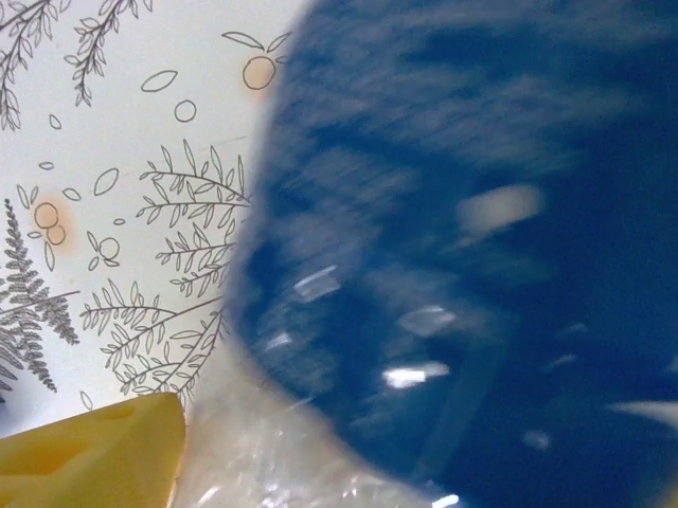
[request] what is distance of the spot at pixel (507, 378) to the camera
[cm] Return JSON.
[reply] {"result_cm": 9.1}
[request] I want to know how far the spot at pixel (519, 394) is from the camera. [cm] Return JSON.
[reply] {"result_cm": 8.9}
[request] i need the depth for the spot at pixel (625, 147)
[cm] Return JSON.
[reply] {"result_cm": 8.1}
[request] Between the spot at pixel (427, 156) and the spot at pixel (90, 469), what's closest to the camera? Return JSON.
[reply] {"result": "spot at pixel (90, 469)"}
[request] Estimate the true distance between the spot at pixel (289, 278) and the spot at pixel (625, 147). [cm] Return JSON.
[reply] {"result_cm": 7.8}
